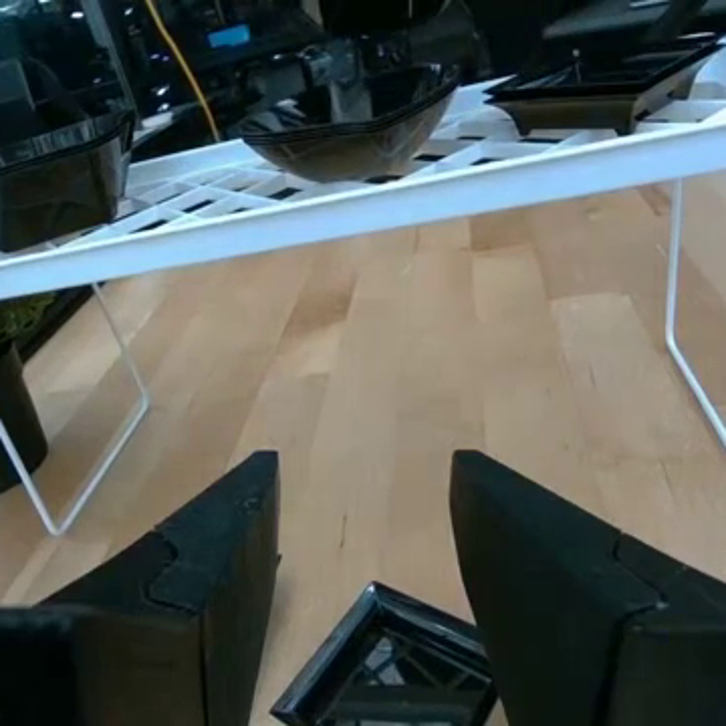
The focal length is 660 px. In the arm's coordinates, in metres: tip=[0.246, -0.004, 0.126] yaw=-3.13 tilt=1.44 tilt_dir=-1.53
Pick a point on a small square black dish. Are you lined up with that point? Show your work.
Small square black dish: pixel (390, 656)
Going straight down, the gripper lands: below the image
Gap right in the image ≈ -0.009 m
Gap up in the image ≈ 0.072 m
Image right, in the arm's axes = (cos(yaw), sin(yaw)) = (cos(-3.13), sin(-3.13)) = (-1.000, -0.012)
Image up, in the arm's axes = (-sin(yaw), cos(yaw)) = (0.012, -1.000)
Move = gap right · image right + gap up · image up = -0.009 · (-1.000, -0.012) + 0.072 · (0.012, -1.000) = (0.010, -0.072) m
Target = tip + move = (0.246, -0.004) + (0.010, -0.072) = (0.256, -0.076) m
Length of the move = √(0.010² + (-0.072)²) = 0.073 m
Lined up (within 0.02 m)? 0.073 ≥ 0.02, so no
